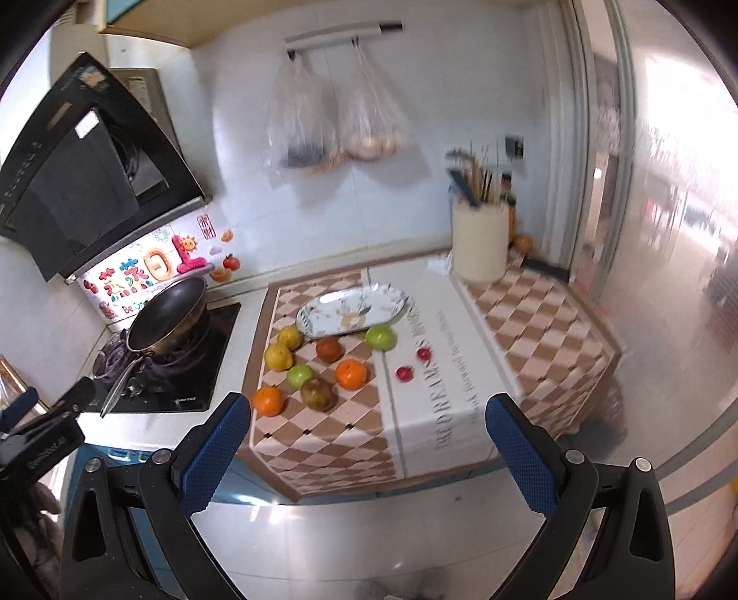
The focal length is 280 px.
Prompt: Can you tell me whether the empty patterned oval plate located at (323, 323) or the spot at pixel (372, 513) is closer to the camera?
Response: The empty patterned oval plate located at (323, 323)

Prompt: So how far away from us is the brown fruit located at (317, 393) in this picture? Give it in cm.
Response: 51.7 cm

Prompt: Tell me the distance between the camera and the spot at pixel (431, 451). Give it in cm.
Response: 56.5 cm

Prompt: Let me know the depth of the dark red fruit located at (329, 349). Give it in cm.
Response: 60.9 cm

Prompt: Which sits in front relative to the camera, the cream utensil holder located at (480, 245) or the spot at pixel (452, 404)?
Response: The spot at pixel (452, 404)

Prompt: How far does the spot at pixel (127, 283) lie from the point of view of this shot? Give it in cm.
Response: 82.8 cm

